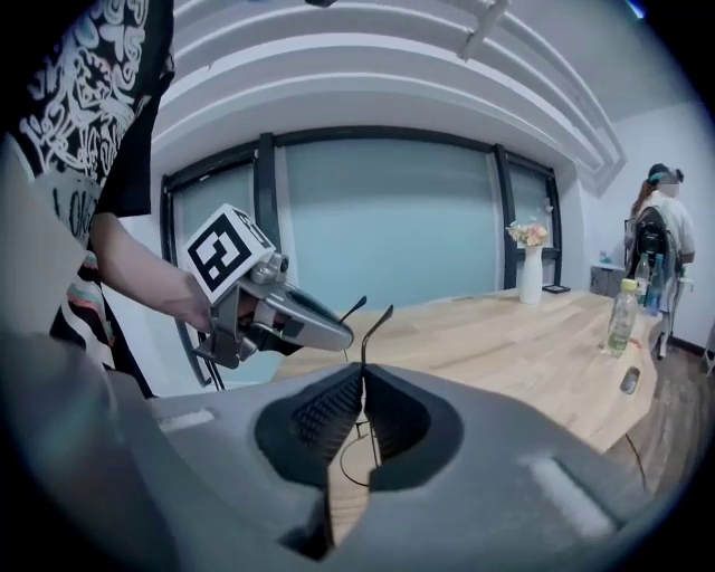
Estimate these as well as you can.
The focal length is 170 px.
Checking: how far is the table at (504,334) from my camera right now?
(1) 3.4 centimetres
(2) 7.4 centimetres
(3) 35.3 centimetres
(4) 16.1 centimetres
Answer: (3)
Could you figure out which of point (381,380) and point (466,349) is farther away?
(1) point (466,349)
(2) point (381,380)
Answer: (1)
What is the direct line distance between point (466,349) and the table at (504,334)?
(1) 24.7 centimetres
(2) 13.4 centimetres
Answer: (2)
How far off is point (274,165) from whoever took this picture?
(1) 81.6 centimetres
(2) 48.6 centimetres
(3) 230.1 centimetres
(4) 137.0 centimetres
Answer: (1)
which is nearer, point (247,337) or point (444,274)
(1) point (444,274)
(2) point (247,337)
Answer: (2)
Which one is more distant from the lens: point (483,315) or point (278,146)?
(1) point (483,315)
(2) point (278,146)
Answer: (2)
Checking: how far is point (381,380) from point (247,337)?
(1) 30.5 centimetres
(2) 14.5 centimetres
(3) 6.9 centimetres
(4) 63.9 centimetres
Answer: (2)
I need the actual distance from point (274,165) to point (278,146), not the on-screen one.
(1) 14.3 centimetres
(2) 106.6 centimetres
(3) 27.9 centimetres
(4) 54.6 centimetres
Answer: (1)
